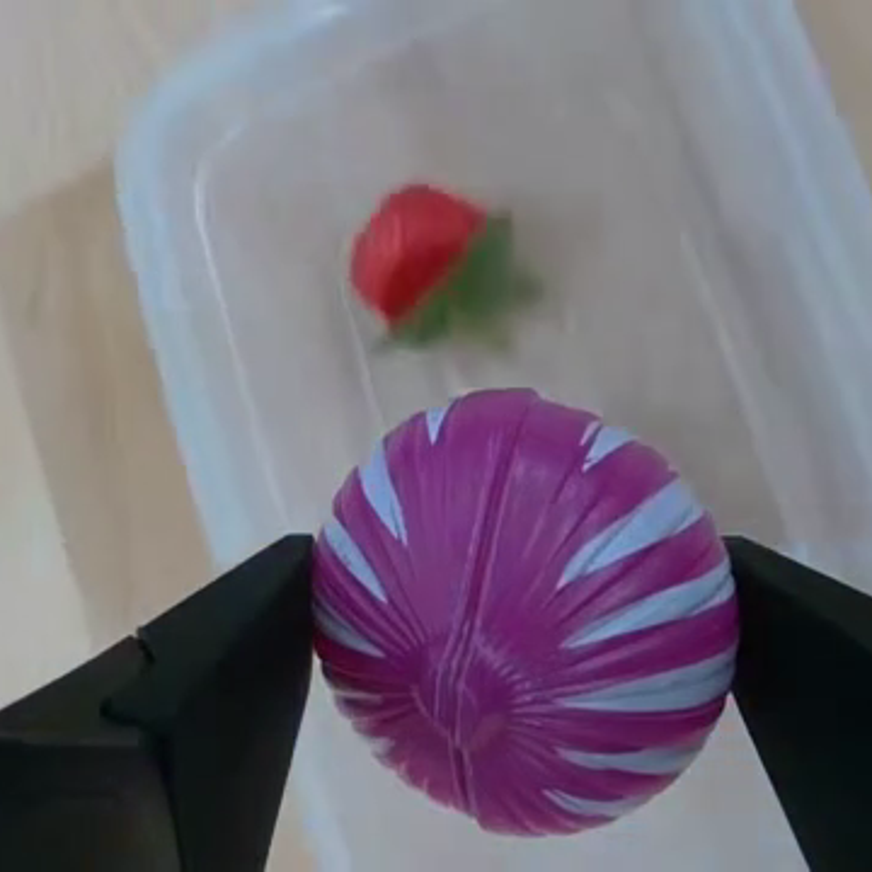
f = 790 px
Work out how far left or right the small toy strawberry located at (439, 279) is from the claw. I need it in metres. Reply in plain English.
The TCP must translate sideways to align with the small toy strawberry located at (439, 279), by 0.014 metres left.
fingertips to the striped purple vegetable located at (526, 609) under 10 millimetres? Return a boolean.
false
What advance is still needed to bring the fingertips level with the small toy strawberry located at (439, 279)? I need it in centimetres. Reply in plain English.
Looking down the gripper's axis, the fingertips are behind the small toy strawberry located at (439, 279) by 7.1 centimetres.
